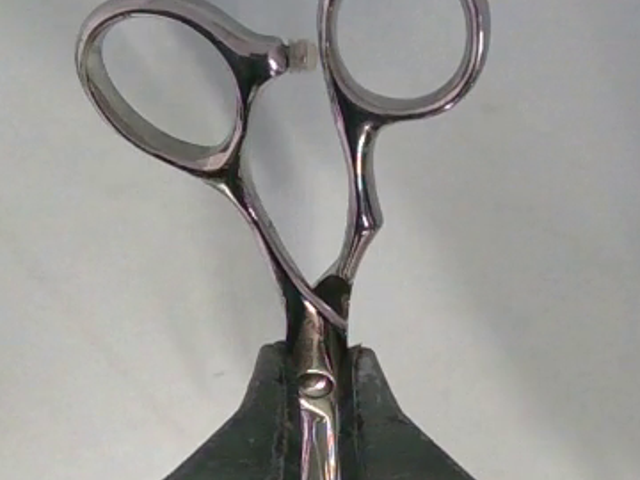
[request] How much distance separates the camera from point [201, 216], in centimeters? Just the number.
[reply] 18.1
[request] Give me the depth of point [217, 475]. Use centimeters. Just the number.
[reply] 8.4
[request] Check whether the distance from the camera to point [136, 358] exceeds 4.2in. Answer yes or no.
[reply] Yes.
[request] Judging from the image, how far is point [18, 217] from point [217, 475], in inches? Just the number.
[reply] 5.3
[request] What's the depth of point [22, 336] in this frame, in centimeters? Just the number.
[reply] 22.1
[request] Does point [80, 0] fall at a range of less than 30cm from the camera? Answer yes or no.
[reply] Yes.
